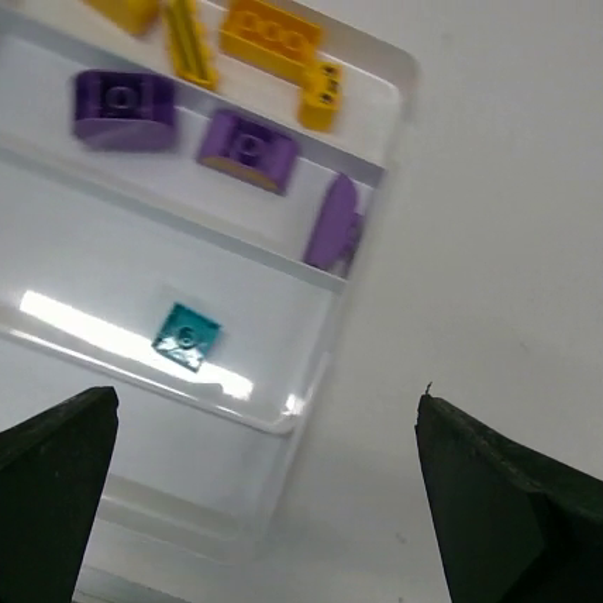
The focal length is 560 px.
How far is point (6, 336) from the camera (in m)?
0.337
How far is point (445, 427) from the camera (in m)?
0.122
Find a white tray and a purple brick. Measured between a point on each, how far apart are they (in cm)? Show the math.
White tray: pixel (14, 261), depth ~ 34.2 cm
Purple brick: pixel (124, 112), depth ~ 32.2 cm
Gap in the image plane ~ 11.2 cm
Depth gap = 34.2 - 32.2 = 2.0 cm
Straight-line distance = sqrt(gap in the image plane**2 + depth gap**2) = sqrt(11.2**2 + 2.0**2) = 11.4 cm
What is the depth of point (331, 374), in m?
0.371
